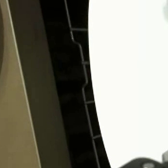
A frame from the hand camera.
**Question:** In this photo, does pixel [7, 47] lie less than 200mm from the point the shot was taken from? Answer in JSON.
**Answer:** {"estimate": false}

**Question:** Can you tell how far pixel [63, 97] is from the camera? Give it in mm. No need to be exact. Answer in JSON.
**Answer:** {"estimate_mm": 413}

**Question:** Is the camera more than 680mm away from pixel [19, 86]? Answer in JSON.
**Answer:** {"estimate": false}

**Question:** dist pixel [89, 154] to pixel [7, 47]? Give it in mm. No need to be exact. Answer in JSON.
**Answer:** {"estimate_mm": 153}

**Question:** At what distance from the camera does pixel [22, 66] appear? Give it in mm. No need to be exact. Answer in JSON.
**Answer:** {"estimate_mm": 371}

